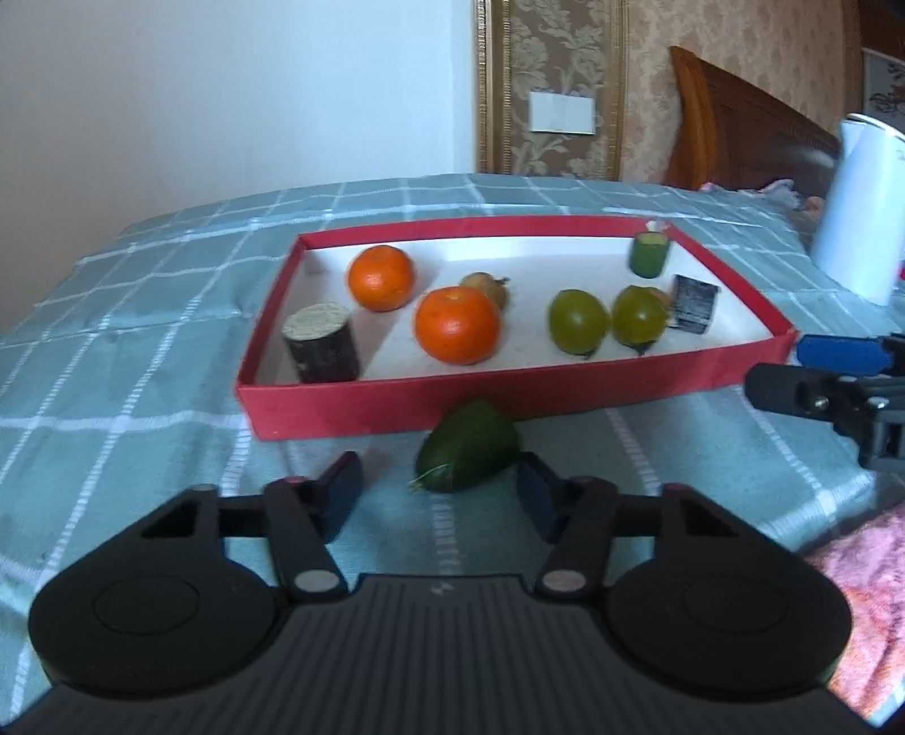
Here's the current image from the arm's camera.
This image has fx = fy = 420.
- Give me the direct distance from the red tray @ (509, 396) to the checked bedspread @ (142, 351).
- 24.9 centimeters
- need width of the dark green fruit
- 2.9 centimeters
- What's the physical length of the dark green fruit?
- 4.2 centimeters
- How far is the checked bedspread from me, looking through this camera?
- 24.2 centimeters
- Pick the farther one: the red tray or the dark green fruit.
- The red tray
